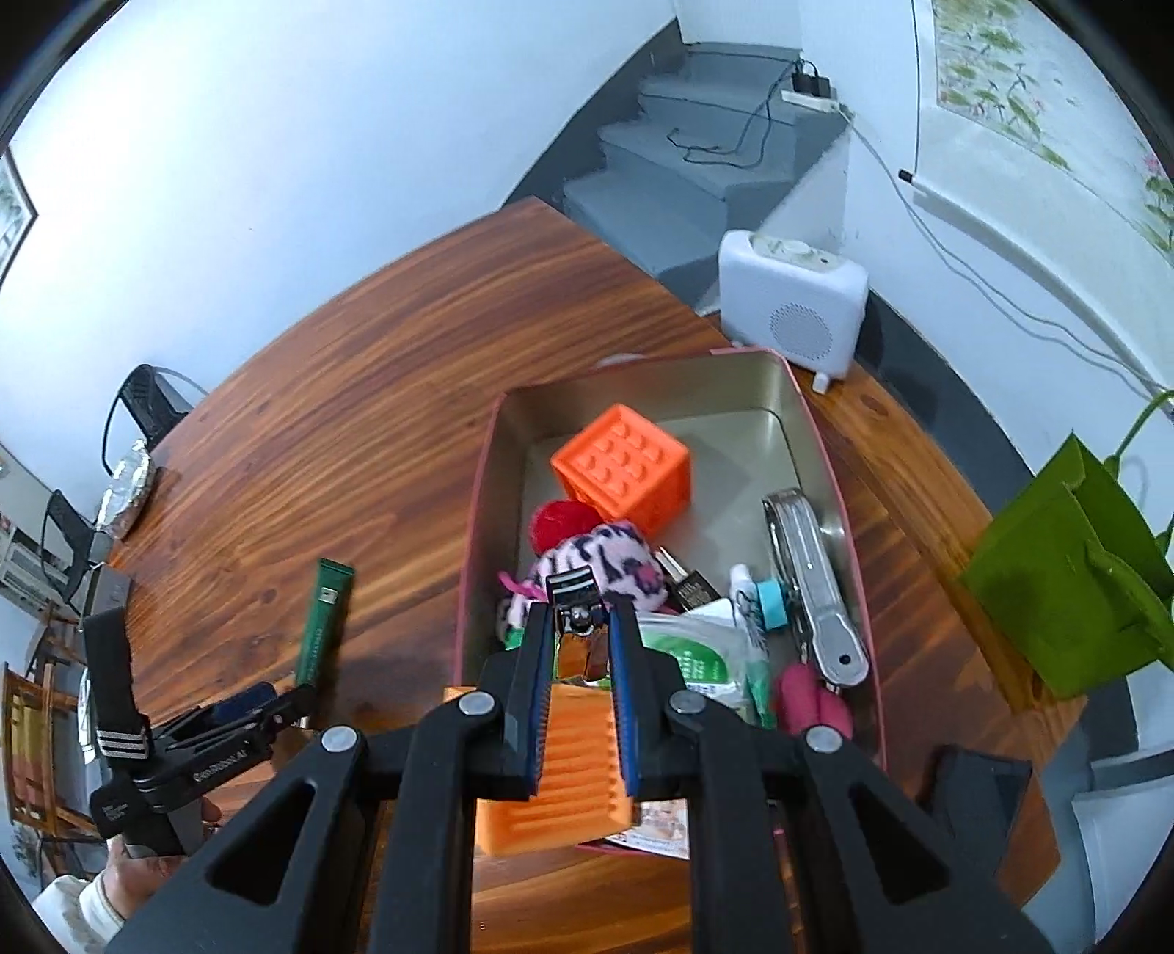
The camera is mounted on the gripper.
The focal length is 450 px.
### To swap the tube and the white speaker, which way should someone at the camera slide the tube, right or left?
right

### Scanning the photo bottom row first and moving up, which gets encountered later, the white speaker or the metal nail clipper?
the white speaker

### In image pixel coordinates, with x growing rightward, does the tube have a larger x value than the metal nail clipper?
no

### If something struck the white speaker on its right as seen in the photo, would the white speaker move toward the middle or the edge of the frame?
the middle

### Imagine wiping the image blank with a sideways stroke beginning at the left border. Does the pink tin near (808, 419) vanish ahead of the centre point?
no

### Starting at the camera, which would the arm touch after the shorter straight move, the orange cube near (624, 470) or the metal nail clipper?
the metal nail clipper

